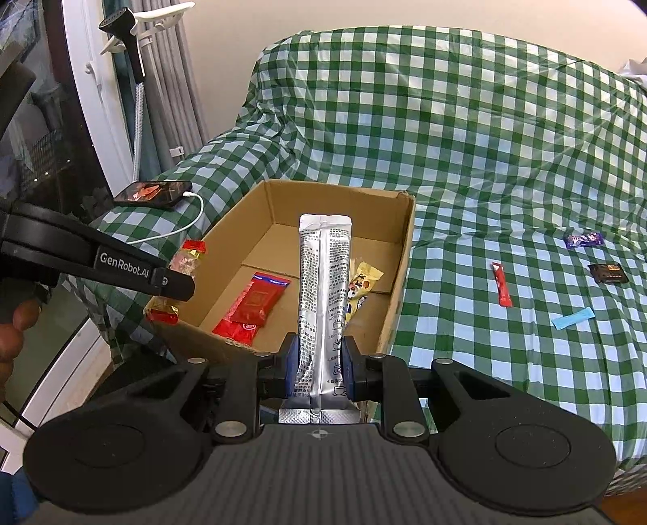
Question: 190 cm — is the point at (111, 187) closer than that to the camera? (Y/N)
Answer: Y.

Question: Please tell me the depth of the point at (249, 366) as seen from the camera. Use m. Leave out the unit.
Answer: 0.086

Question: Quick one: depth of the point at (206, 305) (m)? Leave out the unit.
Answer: 0.449

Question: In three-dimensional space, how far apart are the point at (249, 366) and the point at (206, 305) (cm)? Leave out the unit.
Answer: 39.7

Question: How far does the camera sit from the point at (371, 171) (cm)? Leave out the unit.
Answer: 75.5

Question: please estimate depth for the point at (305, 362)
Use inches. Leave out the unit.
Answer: 4.7

